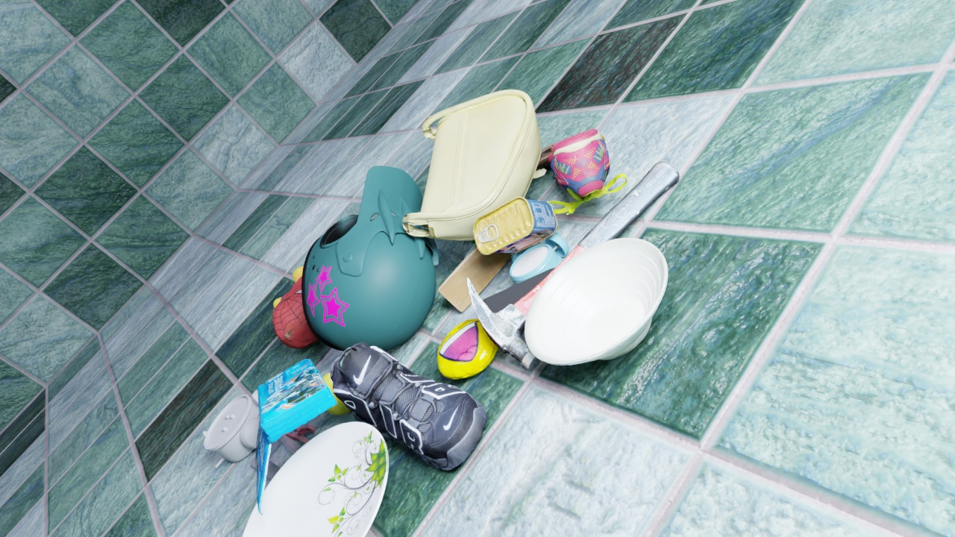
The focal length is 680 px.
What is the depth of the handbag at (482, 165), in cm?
100.6
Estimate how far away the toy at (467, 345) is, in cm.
89.5
